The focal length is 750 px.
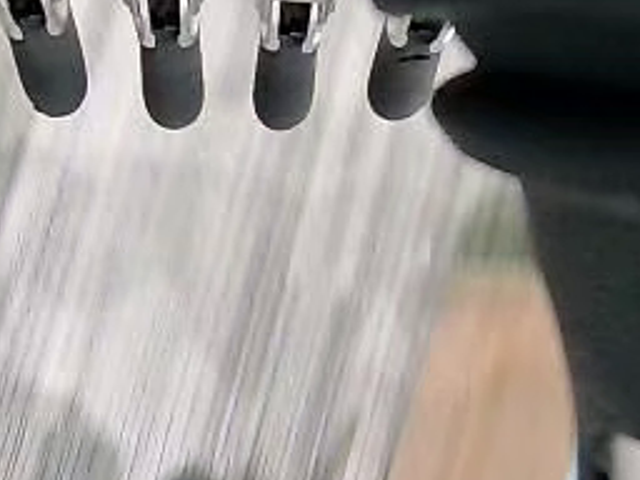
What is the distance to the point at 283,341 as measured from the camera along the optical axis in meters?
0.64

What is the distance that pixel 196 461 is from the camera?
601 millimetres

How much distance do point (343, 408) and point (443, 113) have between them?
60.7 centimetres

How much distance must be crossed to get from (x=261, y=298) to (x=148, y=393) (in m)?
0.12

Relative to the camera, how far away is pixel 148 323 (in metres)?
0.58

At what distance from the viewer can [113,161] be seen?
1.882 feet

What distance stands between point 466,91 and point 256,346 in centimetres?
56.6

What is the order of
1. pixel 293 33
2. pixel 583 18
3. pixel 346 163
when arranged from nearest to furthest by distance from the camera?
1. pixel 583 18
2. pixel 293 33
3. pixel 346 163

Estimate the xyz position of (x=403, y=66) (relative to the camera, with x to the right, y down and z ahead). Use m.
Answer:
(0.016, -0.034, 0.150)

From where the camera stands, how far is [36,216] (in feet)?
1.79

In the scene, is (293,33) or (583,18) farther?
(293,33)

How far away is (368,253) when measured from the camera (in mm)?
680

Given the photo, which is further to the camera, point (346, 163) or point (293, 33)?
point (346, 163)

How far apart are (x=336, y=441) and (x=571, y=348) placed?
59.8cm

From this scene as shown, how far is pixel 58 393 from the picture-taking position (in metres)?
0.55

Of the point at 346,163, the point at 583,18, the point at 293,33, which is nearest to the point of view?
the point at 583,18

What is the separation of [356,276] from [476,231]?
138 mm

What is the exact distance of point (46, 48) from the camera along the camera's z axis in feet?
0.54

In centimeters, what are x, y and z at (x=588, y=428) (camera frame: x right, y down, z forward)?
(3.1, 2.2, 9.0)

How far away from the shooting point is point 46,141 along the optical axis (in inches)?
21.65

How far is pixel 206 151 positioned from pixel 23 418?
250 mm

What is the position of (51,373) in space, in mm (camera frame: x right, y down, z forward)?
(-201, 100, 549)
